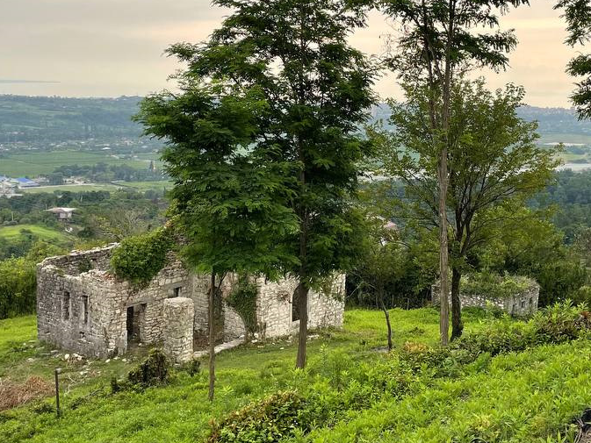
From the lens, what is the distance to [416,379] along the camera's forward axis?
826 cm

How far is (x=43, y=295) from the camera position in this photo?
23854 millimetres

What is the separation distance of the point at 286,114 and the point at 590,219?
6020 centimetres

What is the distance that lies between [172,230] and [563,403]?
60.7ft

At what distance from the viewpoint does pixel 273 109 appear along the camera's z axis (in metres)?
13.3

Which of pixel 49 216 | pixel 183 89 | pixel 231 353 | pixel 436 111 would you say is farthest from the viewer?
pixel 49 216

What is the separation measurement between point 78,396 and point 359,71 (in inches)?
442

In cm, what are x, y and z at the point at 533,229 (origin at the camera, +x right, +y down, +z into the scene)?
(774, 26, 1737)

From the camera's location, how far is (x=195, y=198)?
1189 centimetres

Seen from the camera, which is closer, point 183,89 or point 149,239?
point 183,89

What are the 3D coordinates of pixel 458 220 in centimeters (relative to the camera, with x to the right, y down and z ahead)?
(556, -4, 1846)

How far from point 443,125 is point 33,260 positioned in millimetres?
33314

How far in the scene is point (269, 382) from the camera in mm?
13409

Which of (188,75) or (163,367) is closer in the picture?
(188,75)

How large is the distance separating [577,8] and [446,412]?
39.6 feet

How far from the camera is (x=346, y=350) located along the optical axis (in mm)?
19566

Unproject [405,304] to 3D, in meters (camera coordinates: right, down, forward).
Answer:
(7.73, 5.71, 38.78)

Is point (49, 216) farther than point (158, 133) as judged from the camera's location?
Yes

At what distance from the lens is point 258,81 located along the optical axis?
1302 centimetres

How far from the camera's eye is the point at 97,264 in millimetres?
25243

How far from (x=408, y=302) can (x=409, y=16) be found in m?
28.7

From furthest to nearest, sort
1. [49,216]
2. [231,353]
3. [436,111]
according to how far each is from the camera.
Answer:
[49,216] → [231,353] → [436,111]

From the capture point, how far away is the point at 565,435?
15.0 ft
